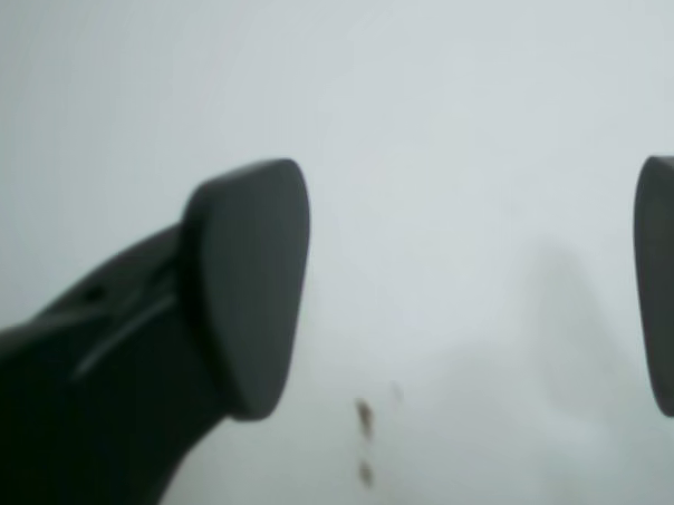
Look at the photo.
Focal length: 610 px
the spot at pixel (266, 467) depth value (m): 0.190
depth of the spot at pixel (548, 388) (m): 0.152
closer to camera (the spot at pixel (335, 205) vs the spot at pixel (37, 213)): spot at pixel (335, 205)
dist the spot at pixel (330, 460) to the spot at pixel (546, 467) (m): 0.062
